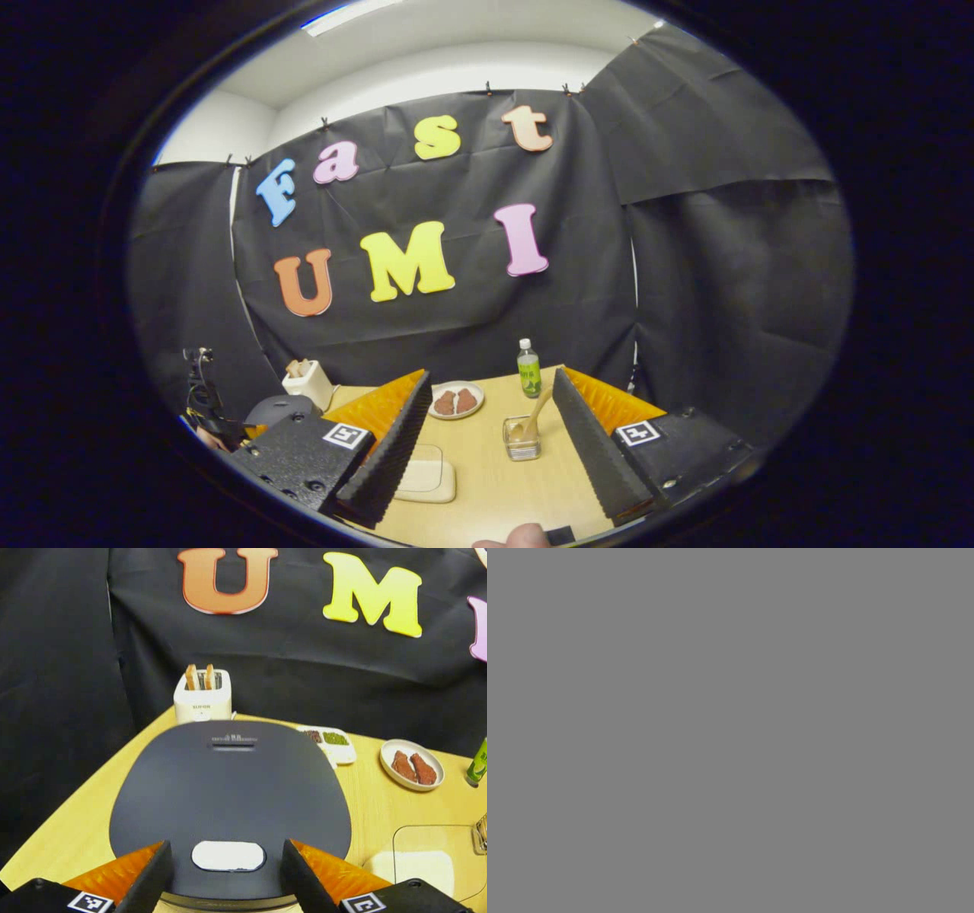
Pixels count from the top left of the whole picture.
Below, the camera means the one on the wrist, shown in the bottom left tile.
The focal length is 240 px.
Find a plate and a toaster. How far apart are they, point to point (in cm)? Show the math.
Plate: at (411, 764), depth ≈ 49.2 cm
Toaster: at (203, 694), depth ≈ 45.7 cm
Difference across the image ≈ 53.8 cm
Depth difference = 49.2 − 45.7 = 3.5 cm
Straight-line distance = √(difference across the image² + depth difference²) = √(53.8² + 3.5²) = 53.9 cm
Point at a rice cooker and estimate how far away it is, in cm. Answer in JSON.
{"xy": [231, 794], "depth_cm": 19.6}
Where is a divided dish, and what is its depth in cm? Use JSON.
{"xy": [334, 740], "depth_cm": 57.6}
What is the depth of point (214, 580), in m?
0.579
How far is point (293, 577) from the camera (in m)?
0.532
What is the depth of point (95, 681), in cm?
69.7
